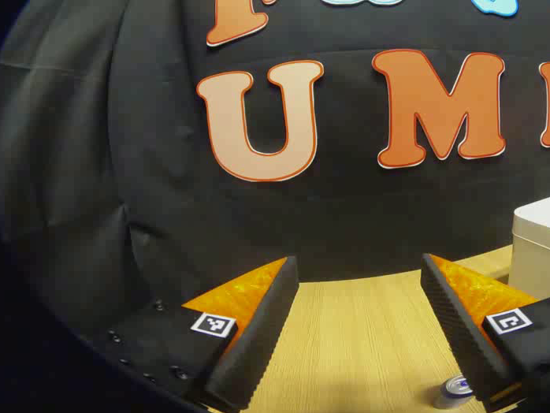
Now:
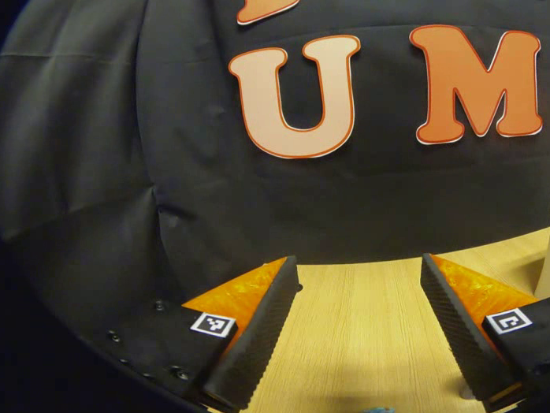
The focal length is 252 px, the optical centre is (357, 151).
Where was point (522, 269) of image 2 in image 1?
hidden
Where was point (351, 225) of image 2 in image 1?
[316, 246]
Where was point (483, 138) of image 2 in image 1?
[444, 161]
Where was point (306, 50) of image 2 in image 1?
[271, 75]
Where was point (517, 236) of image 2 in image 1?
[481, 253]
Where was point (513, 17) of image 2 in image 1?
[478, 38]
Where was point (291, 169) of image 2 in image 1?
[257, 190]
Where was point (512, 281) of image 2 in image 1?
hidden
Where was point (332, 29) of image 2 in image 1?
[297, 53]
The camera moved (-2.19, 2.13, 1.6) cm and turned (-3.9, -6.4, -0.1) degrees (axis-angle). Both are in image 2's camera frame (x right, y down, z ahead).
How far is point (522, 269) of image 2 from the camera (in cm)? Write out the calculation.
Same point in image 1: hidden, so can't triangulate
Estimated depth ≈ 45.0 cm
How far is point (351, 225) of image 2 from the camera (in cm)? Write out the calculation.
Same point in image 1: (316, 246)
Lens distortion: too large to triangulate
Estimated depth ≈ 61.4 cm
